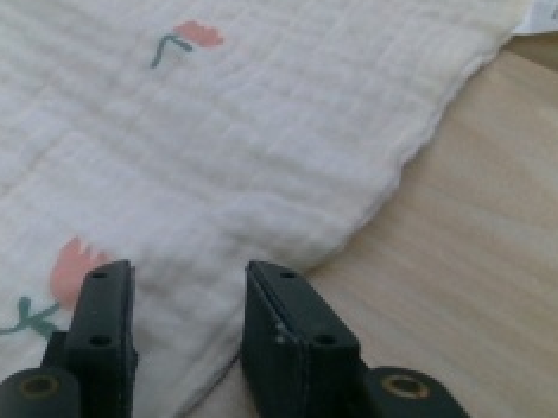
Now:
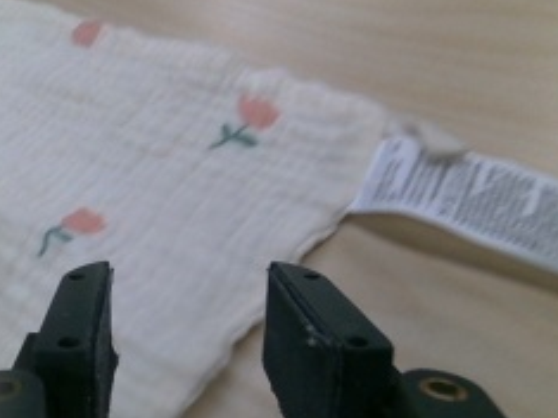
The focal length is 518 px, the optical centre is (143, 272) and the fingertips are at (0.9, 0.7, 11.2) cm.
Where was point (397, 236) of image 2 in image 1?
out of view
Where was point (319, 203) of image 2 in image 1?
[481, 21]
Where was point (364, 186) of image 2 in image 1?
[534, 6]
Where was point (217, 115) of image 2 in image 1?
out of view
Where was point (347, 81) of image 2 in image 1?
out of view
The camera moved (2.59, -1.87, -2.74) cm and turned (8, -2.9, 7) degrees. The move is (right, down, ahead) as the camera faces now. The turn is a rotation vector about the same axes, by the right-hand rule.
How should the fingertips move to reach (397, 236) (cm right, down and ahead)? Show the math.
In image 1: out of view, so can't triangulate
Depth by eye ~ 15.5 cm
Right of the camera = (x - centre x) * depth / focal length = (397 - 143) * 15.5 / 518 = 7.6 cm
Down from the camera = (y - centre y) * depth / focal length = (236 - 272) * 15.5 / 518 = -1.1 cm
From the fingertips = (right, down, depth) - fingertips = (7.6, -1.1, 15.5) - (0.9, 0.7, 11.2) = (6.7, -1.8, 4.3) cm
Between the fingers? no
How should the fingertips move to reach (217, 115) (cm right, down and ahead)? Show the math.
In image 1: out of view, so can't triangulate
Depth by eye ~ 19.7 cm
Right of the camera = (x - centre x) * depth / focal length = (217 - 143) * 19.7 / 518 = 2.8 cm
Down from the camera = (y - centre y) * depth / focal length = (115 - 272) * 19.7 / 518 = -6.0 cm
From the fingertips = (right, down, depth) - fingertips = (2.8, -6.0, 19.7) - (0.9, 0.7, 11.2) = (1.9, -6.7, 8.5) cm
Between the fingers? no
